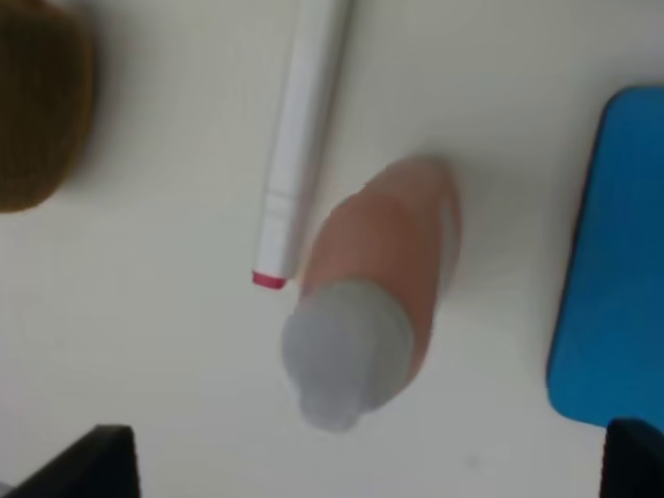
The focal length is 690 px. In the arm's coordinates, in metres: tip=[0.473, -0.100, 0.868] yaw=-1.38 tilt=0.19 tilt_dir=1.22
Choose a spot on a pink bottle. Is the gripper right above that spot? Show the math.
Pink bottle: at (378, 272)
Spot straight below the gripper: (389, 399)
Error right in the image: about -0.005 m
Error up in the image: about 0.020 m
Image right, in the arm's axes = (cos(yaw), sin(yaw)) = (cos(-1.38), sin(-1.38)) = (0.190, -0.982)
Image up, in the arm's axes = (-sin(yaw), cos(yaw)) = (0.982, 0.190)
Move = error right * image right + error up * image up = -0.005 * (0.190, -0.982) + 0.020 * (0.982, 0.190) = (0.019, 0.009) m
Target = tip + move = (0.473, -0.100) + (0.019, 0.009) = (0.492, -0.091) m
Length of the move = sqrt(0.019^2 + 0.009^2) = 0.021 m
Lined up (within 0.02 m)? 0.021 >= 0.02, so no
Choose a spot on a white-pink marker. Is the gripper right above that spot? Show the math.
White-pink marker: at (305, 128)
Spot straight below the gripper: (389, 399)
Error right in the image: about -0.040 m
Error up in the image: about 0.044 m
Image right, in the arm's axes = (cos(yaw), sin(yaw)) = (cos(-1.38), sin(-1.38)) = (0.190, -0.982)
Image up, in the arm's axes = (-sin(yaw), cos(yaw)) = (0.982, 0.190)
Move = error right * image right + error up * image up = -0.040 * (0.190, -0.982) + 0.044 * (0.982, 0.190) = (0.036, 0.048) m
Target = tip + move = (0.473, -0.100) + (0.036, 0.048) = (0.509, -0.052) m
Length of the move = sqrt(0.036^2 + 0.048^2) = 0.060 m
Lined up (within 0.02 m)? 0.060 >= 0.02, so no
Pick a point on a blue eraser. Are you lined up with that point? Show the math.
Blue eraser: at (636, 313)
Spot straight below the gripper: (389, 399)
Error right in the image: about 0.068 m
Error up in the image: about -0.010 m, ignoring height (the point only appears above the landing spot because of the viewpoint)
Image right, in the arm's axes = (cos(yaw), sin(yaw)) = (cos(-1.38), sin(-1.38)) = (0.190, -0.982)
Image up, in the arm's axes = (-sin(yaw), cos(yaw)) = (0.982, 0.190)
Move = error right * image right + error up * image up = 0.068 * (0.190, -0.982) + (-0.010) * (0.982, 0.190) = (0.003, -0.069) m
Target = tip + move = (0.473, -0.100) + (0.003, -0.069) = (0.476, -0.169) m
Length of the move = sqrt(0.003^2 + (-0.069)^2) = 0.069 m
Lined up (within 0.02 m)? 0.069 >= 0.02, so no
